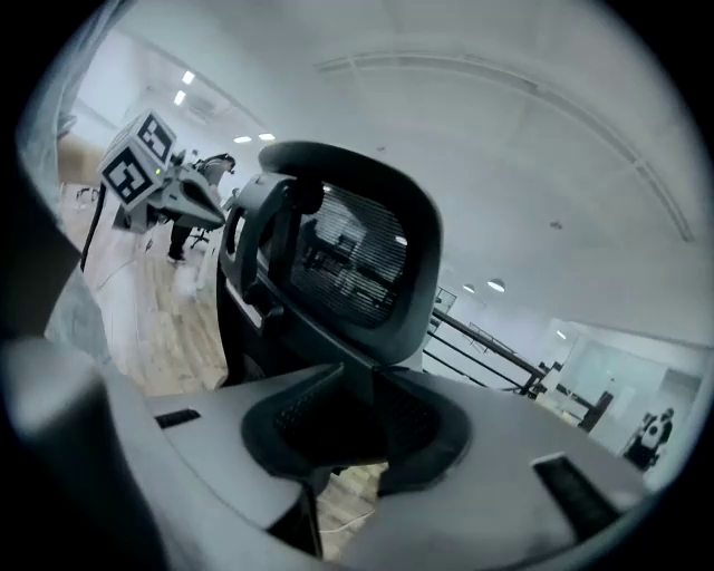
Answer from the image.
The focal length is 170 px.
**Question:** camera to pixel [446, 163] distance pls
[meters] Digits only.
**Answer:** 2.404

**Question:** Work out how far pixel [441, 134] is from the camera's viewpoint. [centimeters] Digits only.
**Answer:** 196.0

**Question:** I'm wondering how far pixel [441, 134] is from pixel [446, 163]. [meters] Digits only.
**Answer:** 0.560

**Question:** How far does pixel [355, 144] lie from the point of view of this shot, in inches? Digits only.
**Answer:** 104.1

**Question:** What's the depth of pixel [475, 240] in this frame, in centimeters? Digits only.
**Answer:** 358.0

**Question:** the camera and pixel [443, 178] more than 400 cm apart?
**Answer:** No.

